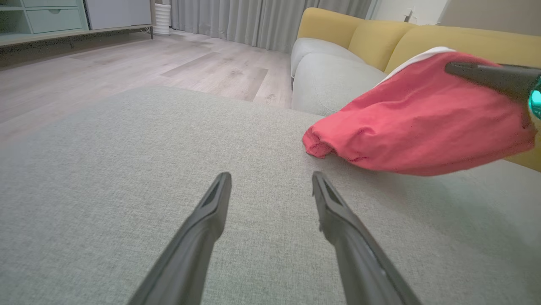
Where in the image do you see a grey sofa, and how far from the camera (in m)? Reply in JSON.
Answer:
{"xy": [329, 76], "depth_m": 0.852}

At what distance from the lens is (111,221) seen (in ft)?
0.552

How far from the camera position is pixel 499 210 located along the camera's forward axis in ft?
0.848

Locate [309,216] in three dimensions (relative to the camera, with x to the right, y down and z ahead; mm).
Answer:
(38, 54, 202)

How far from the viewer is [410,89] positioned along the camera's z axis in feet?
0.816

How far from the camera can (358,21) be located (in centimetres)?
234.8

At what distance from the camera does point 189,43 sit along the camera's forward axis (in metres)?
2.643

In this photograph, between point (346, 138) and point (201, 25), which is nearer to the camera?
point (346, 138)

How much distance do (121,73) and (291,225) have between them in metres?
1.770

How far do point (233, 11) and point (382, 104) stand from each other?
3792 mm

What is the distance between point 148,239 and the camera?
16.2cm

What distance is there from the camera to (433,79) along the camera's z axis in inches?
9.12

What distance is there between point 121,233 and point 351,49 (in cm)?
276.2

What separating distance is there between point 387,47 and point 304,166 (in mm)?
1681

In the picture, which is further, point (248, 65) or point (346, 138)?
point (248, 65)

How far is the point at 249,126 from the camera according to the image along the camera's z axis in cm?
32.5

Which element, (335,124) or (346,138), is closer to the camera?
(346,138)

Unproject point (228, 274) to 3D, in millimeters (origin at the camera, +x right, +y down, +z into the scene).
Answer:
(-32, 85, 154)
